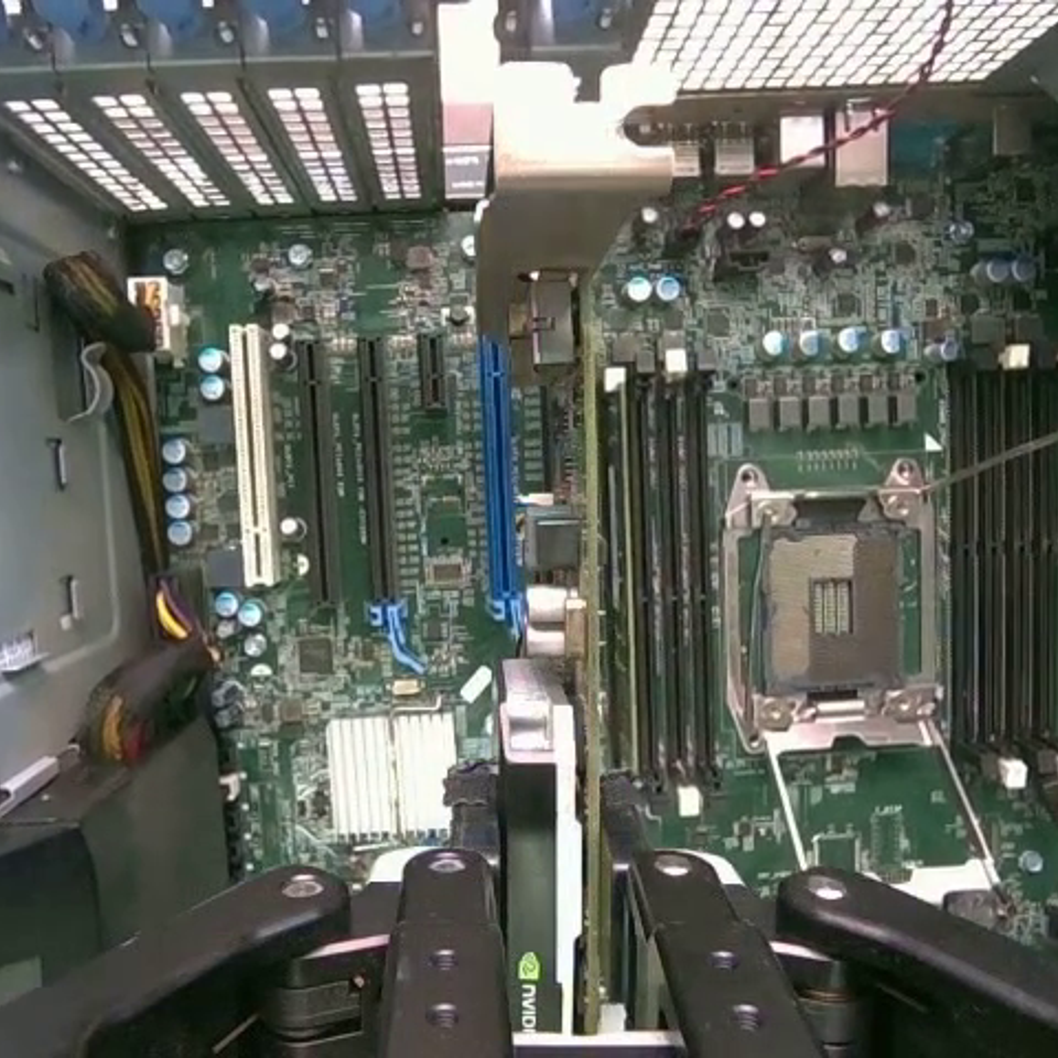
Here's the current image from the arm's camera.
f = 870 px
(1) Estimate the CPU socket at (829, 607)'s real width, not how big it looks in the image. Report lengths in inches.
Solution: Roughly 3.1 in.
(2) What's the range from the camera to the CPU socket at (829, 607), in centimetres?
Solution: The depth is 30.6 cm.
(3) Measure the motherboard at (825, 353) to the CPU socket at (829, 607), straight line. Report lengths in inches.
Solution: Estimated: 3.5 in.
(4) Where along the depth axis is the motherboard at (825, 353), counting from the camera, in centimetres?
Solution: The camera is 30.1 cm from the motherboard at (825, 353).
